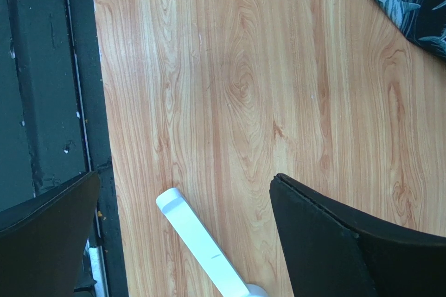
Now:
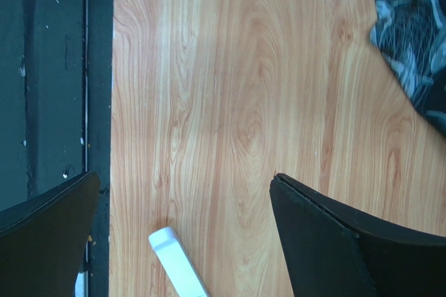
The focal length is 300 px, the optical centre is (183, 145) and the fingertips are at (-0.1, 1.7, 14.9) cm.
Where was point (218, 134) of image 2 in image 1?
[211, 90]
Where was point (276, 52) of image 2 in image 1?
[255, 2]
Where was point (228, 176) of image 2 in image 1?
[227, 131]
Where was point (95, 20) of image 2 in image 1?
out of view
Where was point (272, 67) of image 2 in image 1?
[254, 17]
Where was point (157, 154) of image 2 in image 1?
[153, 118]
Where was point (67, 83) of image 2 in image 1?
[56, 60]
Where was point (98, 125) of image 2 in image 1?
[92, 99]
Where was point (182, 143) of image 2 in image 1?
[176, 104]
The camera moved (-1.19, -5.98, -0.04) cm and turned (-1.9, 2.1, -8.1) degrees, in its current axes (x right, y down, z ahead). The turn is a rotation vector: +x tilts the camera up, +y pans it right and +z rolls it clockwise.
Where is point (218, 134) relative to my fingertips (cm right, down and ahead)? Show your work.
Same point in image 1: (211, 90)
Lens distortion: small
Corrected for the turn = (211, 90) rotated by (1.9, -2.1, 8.1) degrees = (208, 84)
Parallax in y = 84 - 134 = -50 px
Pixels from centre = 84 - 145 = -61 px
Depth = (focal length · move down - pixels from centre · move ahead) / parallax = (300 · (-5.98) - (-61) · (-0.04)) / (-50) = (-1794 - 2.44) / (-50) = -1796.44 / (-50) = 35.9 cm
Right of the camera = (x - centre x) · depth / focal length = (218 - 183) · 35.9 / 300 = 4.2 cm
Down from the camera = (y - centre y) · depth / focal length = (134 - 145) · 35.9 / 300 = -1.3 cm
From the fingertips = (right, down, depth) - fingertips = (4.2, -1.3, 35.9) - (-0.1, 1.7, 14.9) = (4.3, -3.0, 21.0) cm
Between the fingers? no
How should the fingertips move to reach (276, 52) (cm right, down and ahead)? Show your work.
Same point in image 1: (255, 2)
Lens distortion: small
Corrected for the turn = (255, 2) rotated by (1.9, -2.1, 8.1) degrees = (265, 2)
Parallax in y = 2 - 52 = -50 px
Pixels from centre = 2 - 145 = -143 px
Depth = (focal length · move down - pixels from centre · move ahead) / parallax = (300 · (-5.98) - (-143) · (-0.04)) / (-50) = (-1794 - 5.72) / (-50) = -1799.72 / (-50) = 36.0 cm
Right of the camera = (x - centre x) · depth / focal length = (276 - 183) · 36.0 / 300 = 11.2 cm
Down from the camera = (y - centre y) · depth / focal length = (52 - 145) · 36.0 / 300 = -11.2 cm
From the fingertips = (right, down, depth) - fingertips = (11.2, -11.2, 36.0) - (-0.1, 1.7, 14.9) = (11.3, -12.9, 21.1) cm
Between the fingers? no
